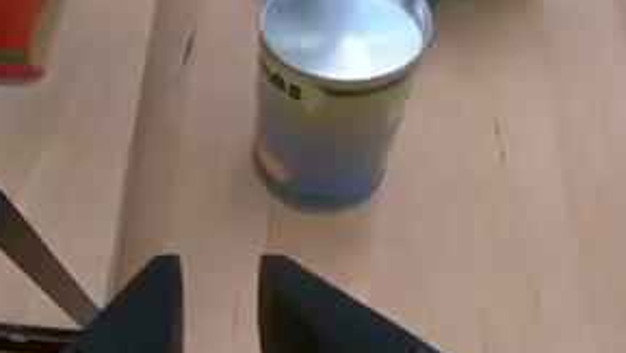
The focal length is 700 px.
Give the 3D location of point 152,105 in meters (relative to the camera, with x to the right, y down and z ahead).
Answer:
(-0.089, -0.039, 0.379)

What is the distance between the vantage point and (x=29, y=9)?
0.252 m

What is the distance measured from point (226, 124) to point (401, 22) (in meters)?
0.121

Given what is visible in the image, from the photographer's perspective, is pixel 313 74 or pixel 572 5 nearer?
pixel 313 74

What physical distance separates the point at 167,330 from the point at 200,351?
239 millimetres

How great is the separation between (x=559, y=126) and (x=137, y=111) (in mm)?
217

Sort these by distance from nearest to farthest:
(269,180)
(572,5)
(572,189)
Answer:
(269,180) → (572,189) → (572,5)

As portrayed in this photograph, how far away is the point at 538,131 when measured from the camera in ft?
1.282

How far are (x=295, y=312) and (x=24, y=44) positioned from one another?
0.214 m

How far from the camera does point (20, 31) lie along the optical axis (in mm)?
255

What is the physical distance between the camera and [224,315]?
1.039 feet

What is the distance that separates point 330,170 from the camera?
0.323 m

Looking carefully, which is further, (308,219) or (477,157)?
(477,157)

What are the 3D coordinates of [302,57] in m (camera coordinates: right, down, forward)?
(-0.006, -0.046, 0.277)

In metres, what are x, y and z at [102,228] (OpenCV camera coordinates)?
(-0.088, 0.022, 0.284)

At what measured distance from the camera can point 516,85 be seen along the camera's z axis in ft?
1.334

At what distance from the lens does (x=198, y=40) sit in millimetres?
408

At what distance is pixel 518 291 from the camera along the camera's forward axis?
1.111 feet

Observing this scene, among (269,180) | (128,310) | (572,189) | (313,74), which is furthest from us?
(572,189)

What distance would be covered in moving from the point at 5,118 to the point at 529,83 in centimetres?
27.5

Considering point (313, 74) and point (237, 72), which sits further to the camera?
point (237, 72)

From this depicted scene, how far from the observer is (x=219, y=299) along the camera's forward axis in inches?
12.61

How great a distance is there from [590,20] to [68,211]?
0.314 metres
